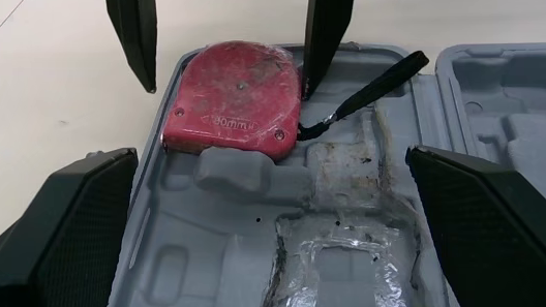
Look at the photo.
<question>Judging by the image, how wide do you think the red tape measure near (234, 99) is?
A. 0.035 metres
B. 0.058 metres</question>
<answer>B</answer>
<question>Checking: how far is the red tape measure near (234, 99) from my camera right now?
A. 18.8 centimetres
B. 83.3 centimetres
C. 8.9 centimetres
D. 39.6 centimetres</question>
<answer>A</answer>
